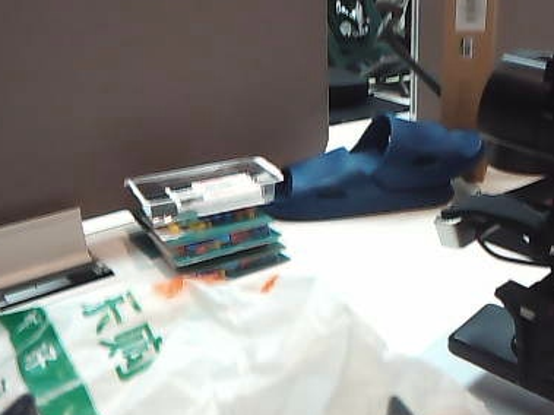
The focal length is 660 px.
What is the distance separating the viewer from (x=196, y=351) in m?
0.313

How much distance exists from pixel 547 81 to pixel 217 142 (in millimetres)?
564

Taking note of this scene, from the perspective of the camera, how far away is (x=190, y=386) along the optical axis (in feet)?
0.963

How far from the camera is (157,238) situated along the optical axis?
755 mm

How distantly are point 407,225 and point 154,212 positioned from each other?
1.044 ft

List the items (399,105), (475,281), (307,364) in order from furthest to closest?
(399,105) → (475,281) → (307,364)

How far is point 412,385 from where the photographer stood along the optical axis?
0.275 meters

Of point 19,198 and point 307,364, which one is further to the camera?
point 19,198

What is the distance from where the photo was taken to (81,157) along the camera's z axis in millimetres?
823

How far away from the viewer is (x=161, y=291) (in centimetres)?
34.8

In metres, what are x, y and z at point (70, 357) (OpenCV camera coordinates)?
(-0.096, 0.069, 0.316)

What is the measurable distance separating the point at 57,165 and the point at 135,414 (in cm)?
59.1

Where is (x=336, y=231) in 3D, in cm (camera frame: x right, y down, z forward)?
(7.6, 3.0, 84.1)

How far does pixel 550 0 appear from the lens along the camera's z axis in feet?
3.821

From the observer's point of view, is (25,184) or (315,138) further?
(315,138)

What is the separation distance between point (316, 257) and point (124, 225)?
27.7 cm

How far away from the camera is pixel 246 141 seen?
0.960 metres

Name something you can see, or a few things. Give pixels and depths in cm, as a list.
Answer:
- bag (230,387): 29.0 cm
